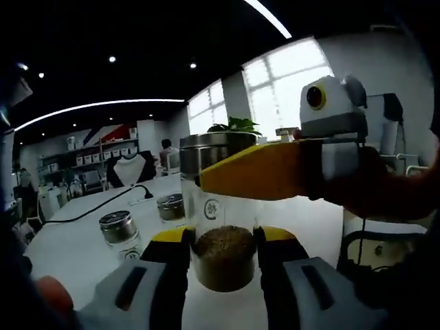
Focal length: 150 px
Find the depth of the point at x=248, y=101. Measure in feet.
8.6 ft
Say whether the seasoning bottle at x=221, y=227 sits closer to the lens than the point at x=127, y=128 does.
Yes
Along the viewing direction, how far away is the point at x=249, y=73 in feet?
8.2 ft
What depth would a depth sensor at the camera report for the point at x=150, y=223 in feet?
0.9 ft
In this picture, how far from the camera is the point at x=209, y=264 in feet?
0.3 ft
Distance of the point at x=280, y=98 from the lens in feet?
7.3 ft
